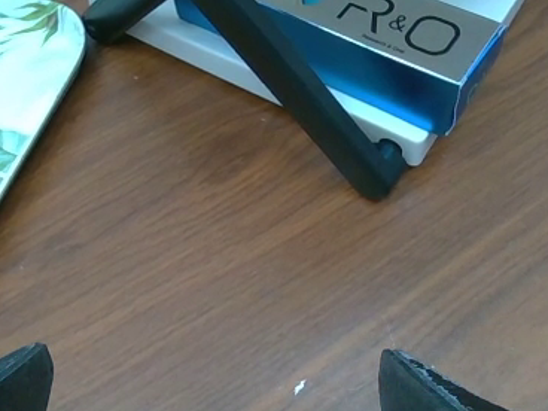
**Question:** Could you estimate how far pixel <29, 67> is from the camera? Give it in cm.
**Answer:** About 39.9cm.

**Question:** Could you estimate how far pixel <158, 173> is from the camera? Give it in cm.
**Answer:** About 35.6cm.

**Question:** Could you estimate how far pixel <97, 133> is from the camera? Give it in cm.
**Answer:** About 37.5cm.

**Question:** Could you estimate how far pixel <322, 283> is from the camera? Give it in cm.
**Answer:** About 31.4cm.

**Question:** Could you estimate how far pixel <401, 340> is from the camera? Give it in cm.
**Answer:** About 29.6cm.

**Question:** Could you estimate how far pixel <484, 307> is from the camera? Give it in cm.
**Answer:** About 30.2cm.

